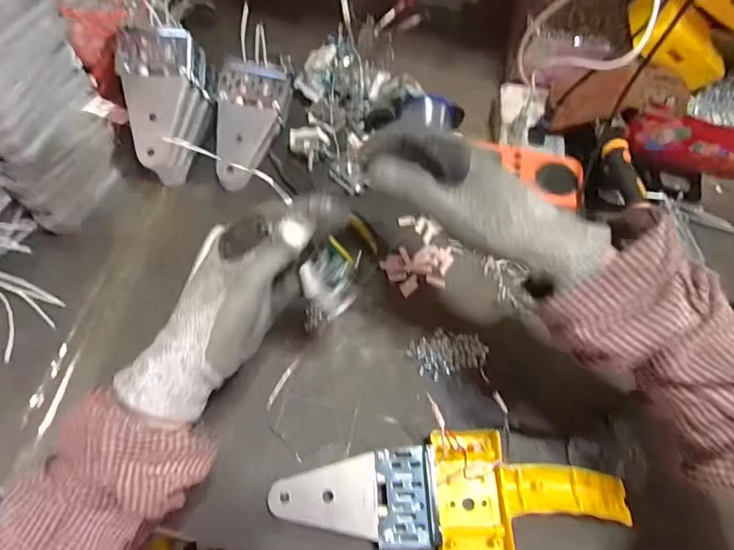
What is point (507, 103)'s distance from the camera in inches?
22.91

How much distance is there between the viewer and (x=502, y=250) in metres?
0.297

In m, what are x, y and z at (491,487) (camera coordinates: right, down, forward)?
(0.108, 0.186, 0.422)

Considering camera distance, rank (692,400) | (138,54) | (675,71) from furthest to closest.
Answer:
(675,71), (138,54), (692,400)

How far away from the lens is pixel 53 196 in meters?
0.473

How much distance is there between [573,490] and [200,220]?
1.455ft

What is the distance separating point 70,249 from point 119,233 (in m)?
0.052

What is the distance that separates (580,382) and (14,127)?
0.542 metres

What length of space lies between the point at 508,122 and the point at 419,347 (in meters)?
0.285

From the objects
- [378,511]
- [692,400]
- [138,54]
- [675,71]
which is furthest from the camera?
[675,71]

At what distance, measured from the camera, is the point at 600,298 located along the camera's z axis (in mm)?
284

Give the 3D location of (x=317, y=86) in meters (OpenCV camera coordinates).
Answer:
(-0.059, -0.224, 0.578)

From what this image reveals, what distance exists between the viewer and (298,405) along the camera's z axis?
0.449m

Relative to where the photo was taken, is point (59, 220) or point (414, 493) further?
point (59, 220)

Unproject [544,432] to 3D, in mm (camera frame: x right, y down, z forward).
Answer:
(166, 147, 456)

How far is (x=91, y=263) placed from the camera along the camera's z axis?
50.1 cm

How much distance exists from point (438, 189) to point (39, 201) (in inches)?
15.62

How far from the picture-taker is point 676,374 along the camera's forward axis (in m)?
0.285

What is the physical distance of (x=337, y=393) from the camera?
45.9 centimetres

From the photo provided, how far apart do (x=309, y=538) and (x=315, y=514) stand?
0.062 feet

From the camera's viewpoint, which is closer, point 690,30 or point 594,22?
point 690,30

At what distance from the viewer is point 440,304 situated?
0.499m
